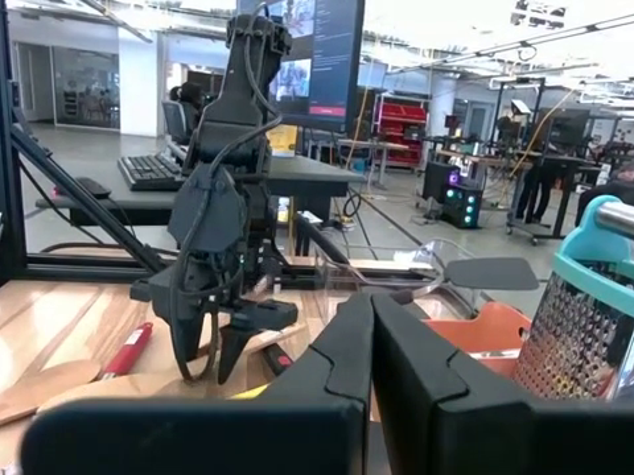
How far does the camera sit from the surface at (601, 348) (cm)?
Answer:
~31.0 cm
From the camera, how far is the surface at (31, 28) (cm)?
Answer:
~477.3 cm
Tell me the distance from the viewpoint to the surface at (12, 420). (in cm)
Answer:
~39.5 cm
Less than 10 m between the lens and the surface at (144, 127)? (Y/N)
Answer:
Y
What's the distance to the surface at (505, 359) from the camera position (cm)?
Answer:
~43.7 cm
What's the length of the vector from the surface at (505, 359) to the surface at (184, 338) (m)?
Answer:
~0.339 m
